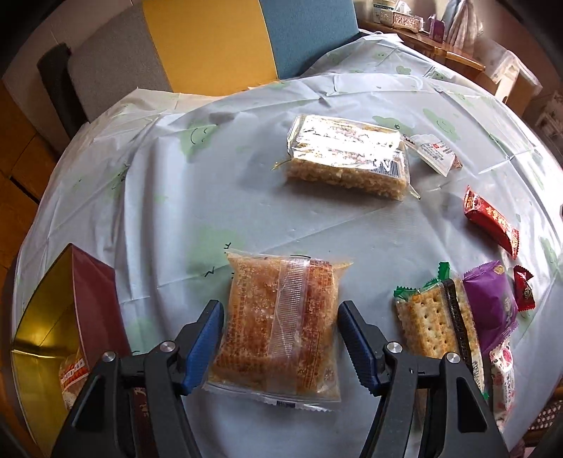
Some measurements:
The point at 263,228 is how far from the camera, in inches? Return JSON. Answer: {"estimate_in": 5.9}
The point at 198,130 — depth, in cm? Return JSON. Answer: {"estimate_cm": 20.7}
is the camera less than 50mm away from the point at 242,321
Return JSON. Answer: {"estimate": false}
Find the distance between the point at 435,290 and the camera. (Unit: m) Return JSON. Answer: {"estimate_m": 0.103}
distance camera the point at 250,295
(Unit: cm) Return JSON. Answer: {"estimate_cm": 10.8}
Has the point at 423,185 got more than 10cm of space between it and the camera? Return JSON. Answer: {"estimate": true}
